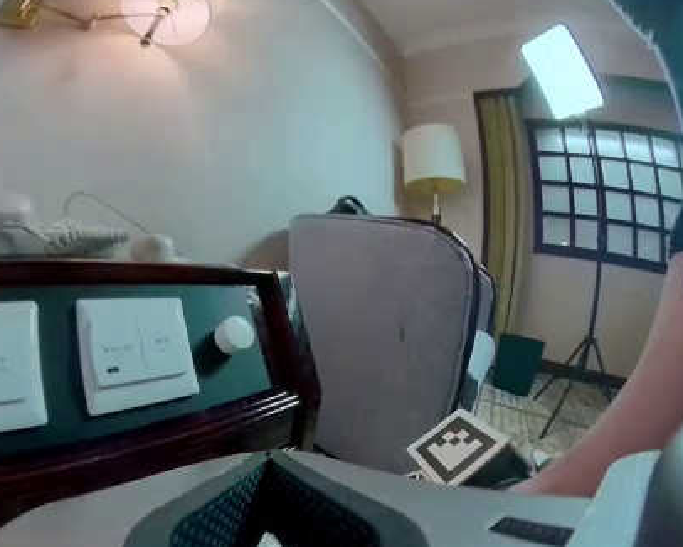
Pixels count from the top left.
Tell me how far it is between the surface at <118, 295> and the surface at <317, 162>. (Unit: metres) 1.093 metres
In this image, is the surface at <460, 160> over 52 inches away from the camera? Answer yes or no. yes
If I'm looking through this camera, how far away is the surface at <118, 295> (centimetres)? 15.0 centimetres
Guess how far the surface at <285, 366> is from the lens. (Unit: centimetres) 26.4 centimetres
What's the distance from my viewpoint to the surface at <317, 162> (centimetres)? 111.8 centimetres
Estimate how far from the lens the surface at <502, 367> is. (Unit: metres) 1.439 metres
